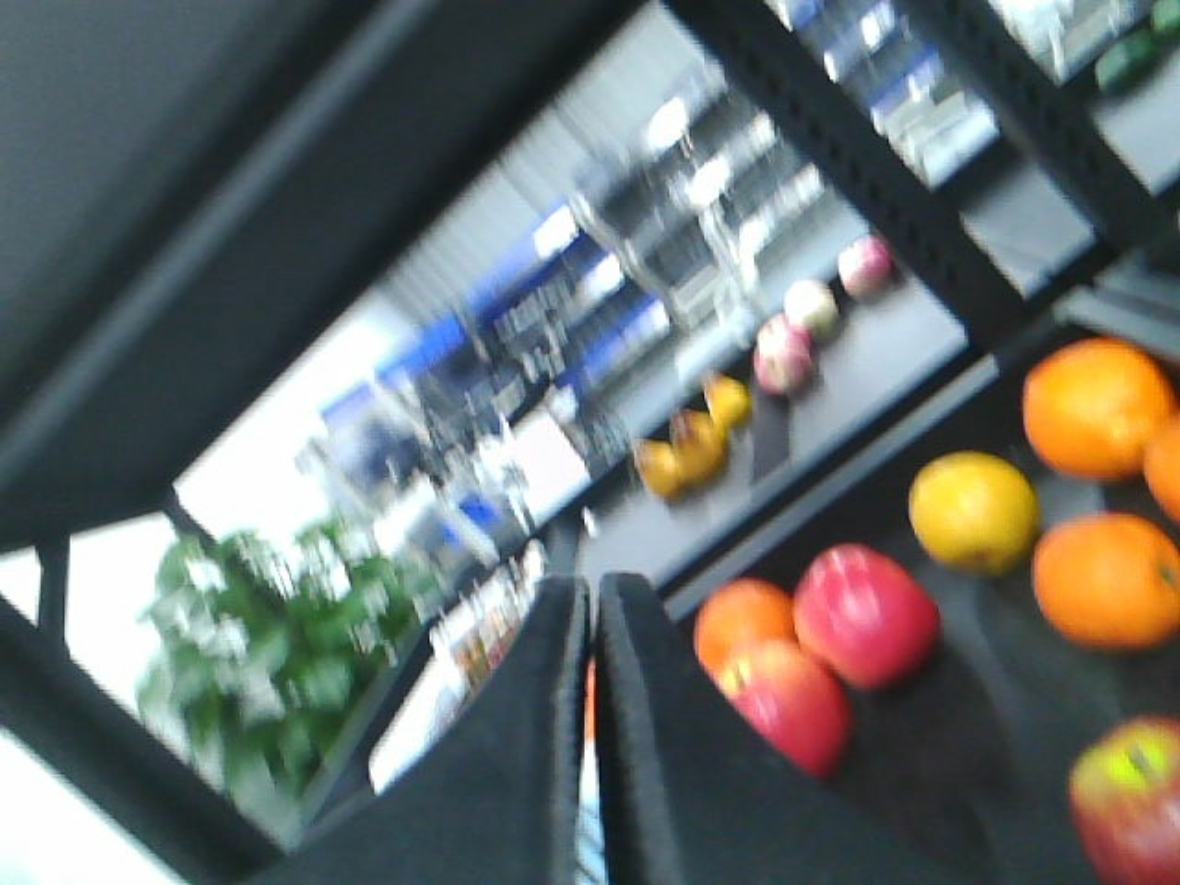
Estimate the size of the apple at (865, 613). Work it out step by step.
True span ~ 7.8 cm
Opposite edges: (828, 662), (902, 568)
Span in the image = sqrt((902 - 828)**2 + (662 - 568)**2) = 120 px
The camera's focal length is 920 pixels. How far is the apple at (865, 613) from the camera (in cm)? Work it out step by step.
Distance from the camera = focal length * true span / span in the image = 920 * 7.8 / 120 = 59.8 cm
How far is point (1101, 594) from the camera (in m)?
0.485
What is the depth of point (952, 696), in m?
0.583
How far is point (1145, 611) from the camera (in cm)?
47.4
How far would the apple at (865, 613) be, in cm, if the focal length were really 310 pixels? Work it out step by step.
Distance from the camera = focal length * true span / span in the image = 310 * 7.8 / 120 = 20.1 cm
